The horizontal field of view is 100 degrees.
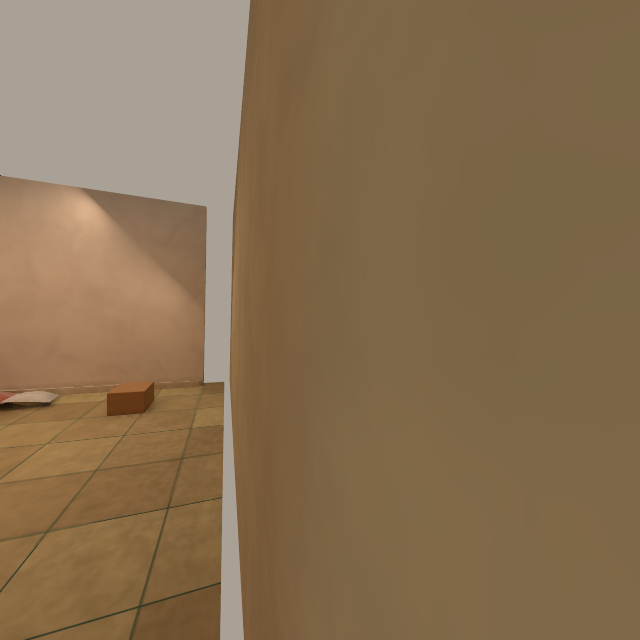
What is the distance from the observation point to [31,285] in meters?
3.324

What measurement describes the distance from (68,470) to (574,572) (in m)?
2.786

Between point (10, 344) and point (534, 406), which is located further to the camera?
point (10, 344)

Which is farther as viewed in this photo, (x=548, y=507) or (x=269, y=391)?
(x=269, y=391)

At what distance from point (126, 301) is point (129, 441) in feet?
7.022

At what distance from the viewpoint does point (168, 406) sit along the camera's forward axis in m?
3.156

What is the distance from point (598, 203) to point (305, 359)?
25.4cm

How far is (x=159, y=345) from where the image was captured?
382.2 cm

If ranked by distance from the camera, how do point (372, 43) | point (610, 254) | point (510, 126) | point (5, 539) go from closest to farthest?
point (610, 254), point (510, 126), point (372, 43), point (5, 539)

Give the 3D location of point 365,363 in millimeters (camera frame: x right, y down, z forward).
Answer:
(29, 28, 168)

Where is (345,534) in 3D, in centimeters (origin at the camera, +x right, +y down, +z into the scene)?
(1.8, 15.4, 19.0)

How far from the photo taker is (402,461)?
0.132 metres

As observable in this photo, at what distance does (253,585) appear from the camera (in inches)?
27.86

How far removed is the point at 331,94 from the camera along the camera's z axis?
0.766 ft

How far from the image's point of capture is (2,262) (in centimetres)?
322.5

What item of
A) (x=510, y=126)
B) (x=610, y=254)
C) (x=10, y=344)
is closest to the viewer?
(x=610, y=254)

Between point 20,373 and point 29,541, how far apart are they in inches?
121.63

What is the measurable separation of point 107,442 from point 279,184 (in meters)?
2.847

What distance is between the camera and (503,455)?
0.277 feet

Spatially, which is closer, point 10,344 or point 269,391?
point 269,391

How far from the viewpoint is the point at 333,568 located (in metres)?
0.209

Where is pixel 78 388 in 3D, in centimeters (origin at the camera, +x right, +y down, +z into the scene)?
(-318.2, 90.3, 349.4)

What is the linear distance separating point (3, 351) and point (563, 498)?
5095 millimetres
